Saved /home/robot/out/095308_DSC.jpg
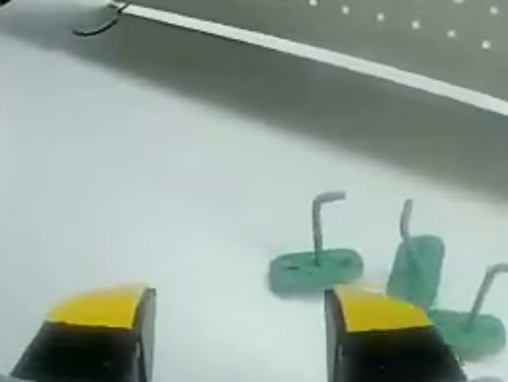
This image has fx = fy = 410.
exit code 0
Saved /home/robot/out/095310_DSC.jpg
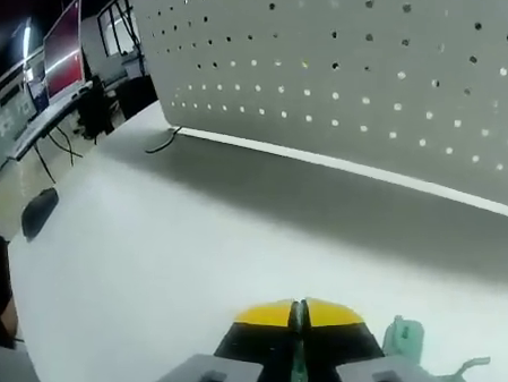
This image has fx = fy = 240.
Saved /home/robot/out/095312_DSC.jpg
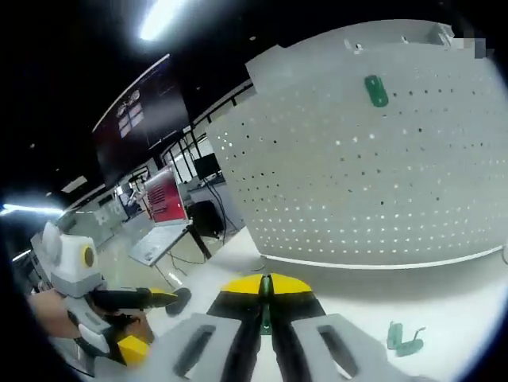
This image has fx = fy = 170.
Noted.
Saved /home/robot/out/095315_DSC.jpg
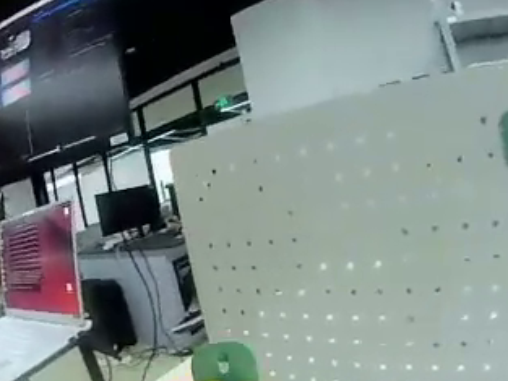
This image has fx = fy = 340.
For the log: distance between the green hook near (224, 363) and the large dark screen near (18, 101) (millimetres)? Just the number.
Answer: 634
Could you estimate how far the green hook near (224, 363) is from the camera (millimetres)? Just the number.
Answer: 115
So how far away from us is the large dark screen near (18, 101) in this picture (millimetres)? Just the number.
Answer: 519
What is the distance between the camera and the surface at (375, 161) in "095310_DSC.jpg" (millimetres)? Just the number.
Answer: 195
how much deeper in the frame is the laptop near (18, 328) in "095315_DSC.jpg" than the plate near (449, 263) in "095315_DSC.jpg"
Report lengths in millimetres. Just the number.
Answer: 332
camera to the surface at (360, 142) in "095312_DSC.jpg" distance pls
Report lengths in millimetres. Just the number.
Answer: 198
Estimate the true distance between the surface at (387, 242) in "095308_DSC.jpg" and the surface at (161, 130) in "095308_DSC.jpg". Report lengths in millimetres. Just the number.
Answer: 162
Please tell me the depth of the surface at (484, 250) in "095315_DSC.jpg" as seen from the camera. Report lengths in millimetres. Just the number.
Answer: 223
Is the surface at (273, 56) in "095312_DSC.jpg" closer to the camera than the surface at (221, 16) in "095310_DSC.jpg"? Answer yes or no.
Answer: no
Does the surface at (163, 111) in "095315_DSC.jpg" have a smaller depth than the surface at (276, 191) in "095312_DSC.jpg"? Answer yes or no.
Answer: no
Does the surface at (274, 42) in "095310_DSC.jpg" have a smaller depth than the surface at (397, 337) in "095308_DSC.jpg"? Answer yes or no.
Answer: no
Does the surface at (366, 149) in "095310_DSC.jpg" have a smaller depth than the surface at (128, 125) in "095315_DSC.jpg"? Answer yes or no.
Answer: yes
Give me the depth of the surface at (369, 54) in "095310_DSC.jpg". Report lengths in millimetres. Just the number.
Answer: 136
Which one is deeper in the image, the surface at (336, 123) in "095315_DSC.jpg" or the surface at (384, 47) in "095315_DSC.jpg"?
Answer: surface at (384, 47) in "095315_DSC.jpg"
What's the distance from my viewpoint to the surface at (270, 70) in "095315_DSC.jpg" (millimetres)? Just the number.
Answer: 2850
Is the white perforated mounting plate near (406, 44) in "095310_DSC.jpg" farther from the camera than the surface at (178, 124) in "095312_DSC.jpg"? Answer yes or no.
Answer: no
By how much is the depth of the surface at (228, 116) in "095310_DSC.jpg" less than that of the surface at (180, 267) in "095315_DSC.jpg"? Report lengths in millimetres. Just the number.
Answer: 2152
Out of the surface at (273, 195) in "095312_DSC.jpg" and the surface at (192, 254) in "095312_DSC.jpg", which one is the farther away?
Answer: surface at (192, 254) in "095312_DSC.jpg"
